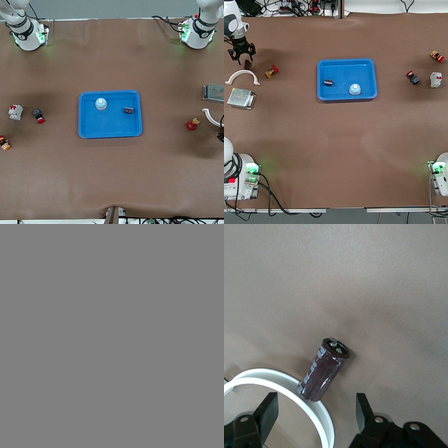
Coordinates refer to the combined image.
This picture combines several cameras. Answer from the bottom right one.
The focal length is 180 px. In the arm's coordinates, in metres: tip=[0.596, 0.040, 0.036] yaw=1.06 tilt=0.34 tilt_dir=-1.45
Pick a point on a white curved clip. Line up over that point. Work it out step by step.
White curved clip: pixel (287, 385)
Spot straight below the gripper: (321, 396)
Offset right in the picture ≈ -0.042 m
Offset up in the picture ≈ 0.002 m
Picture right, in the arm's axes = (cos(yaw), sin(yaw)) = (cos(1.06), sin(1.06)) = (0.489, 0.872)
Picture up, in the arm's axes = (-sin(yaw), cos(yaw)) = (-0.872, 0.489)
Move = offset right · picture right + offset up · picture up = -0.042 · (0.489, 0.872) + 0.002 · (-0.872, 0.489) = (-0.022, -0.036) m
Target = tip + move = (0.596, 0.040) + (-0.022, -0.036) = (0.574, 0.004) m
Distance to move = √((-0.022)² + (-0.036)²) = 0.042 m
Lined up before the move (within 0.02 m)? 0.042 ≥ 0.02, so no
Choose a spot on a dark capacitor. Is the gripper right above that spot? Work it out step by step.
Dark capacitor: pixel (323, 369)
Spot straight below the gripper: (321, 396)
Offset right in the picture ≈ 0.004 m
Offset up in the picture ≈ 0.031 m
Picture right, in the arm's axes = (cos(yaw), sin(yaw)) = (cos(1.06), sin(1.06)) = (0.489, 0.872)
Picture up, in the arm's axes = (-sin(yaw), cos(yaw)) = (-0.872, 0.489)
Move = offset right · picture right + offset up · picture up = 0.004 · (0.489, 0.872) + 0.031 · (-0.872, 0.489) = (-0.025, 0.019) m
Target = tip + move = (0.596, 0.040) + (-0.025, 0.019) = (0.571, 0.059) m
Distance to move = √((-0.025)² + 0.019²) = 0.031 m
Lined up (within 0.02 m)? 0.031 ≥ 0.02, so no
